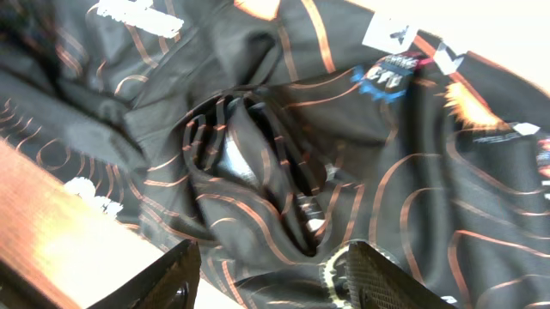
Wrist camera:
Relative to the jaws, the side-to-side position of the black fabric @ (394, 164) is seven centimetres right.
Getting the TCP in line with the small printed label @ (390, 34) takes six centimetres right and seven centimetres up.
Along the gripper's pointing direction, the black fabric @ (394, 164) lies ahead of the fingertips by six centimetres.
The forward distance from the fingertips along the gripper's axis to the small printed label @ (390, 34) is nine centimetres.
